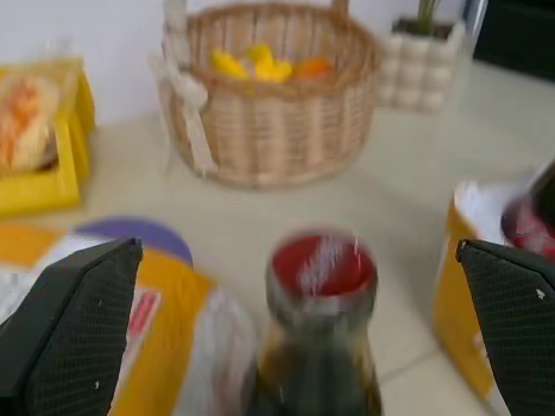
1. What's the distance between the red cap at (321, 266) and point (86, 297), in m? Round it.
roughly 0.07 metres
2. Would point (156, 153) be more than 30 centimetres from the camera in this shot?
yes
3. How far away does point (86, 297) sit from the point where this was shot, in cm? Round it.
Its depth is about 7 centimetres.
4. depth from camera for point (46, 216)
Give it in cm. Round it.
40 centimetres or so.
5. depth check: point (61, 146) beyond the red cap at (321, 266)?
yes
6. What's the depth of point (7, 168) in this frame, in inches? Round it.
Point (7, 168) sits about 15 inches away.
